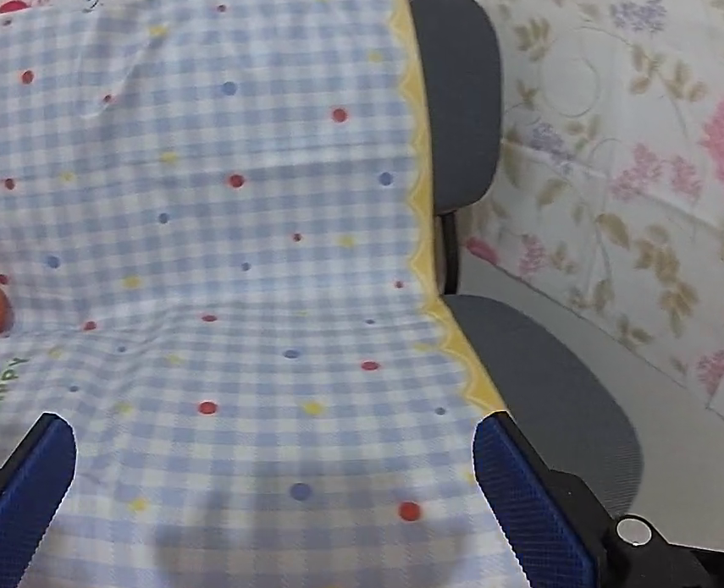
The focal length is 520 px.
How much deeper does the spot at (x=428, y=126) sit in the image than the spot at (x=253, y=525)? 251 mm
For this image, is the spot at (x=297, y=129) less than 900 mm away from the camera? yep
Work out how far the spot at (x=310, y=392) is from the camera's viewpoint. 435 mm
